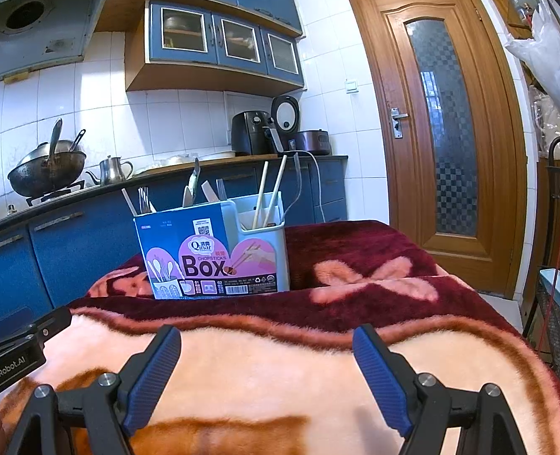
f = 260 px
depth to the point at 295,117 ... 1.66 metres
distance camera to the point at 276,55 ... 1.37 metres
the point at 334,46 z distance from camera ... 1.37 metres
the point at 276,55 ↔ the point at 232,378 distance ... 1.71 metres
camera range to the point at 232,378 ... 0.16 metres
range to the point at 445,208 ... 1.23 metres
sensor-to-point at 124,350 distance ... 0.19 metres
